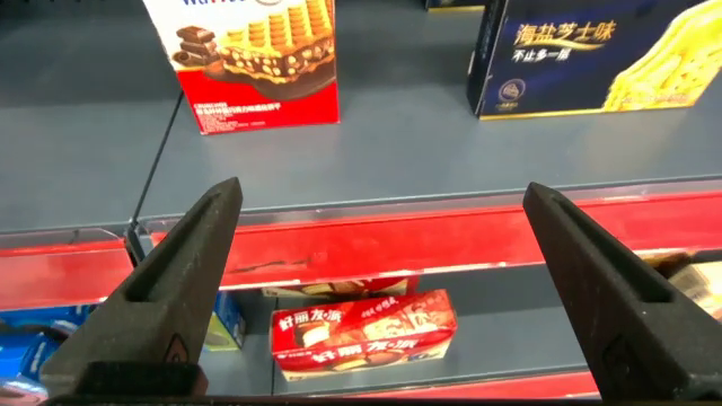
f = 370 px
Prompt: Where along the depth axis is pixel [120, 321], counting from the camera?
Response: 7.0cm

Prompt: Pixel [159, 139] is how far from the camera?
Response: 26.0cm

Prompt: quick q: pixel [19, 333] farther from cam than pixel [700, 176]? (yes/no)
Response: yes

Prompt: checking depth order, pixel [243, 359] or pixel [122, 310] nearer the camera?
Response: pixel [122, 310]

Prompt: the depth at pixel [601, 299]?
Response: 8.4cm

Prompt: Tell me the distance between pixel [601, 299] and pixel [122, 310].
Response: 10.2cm

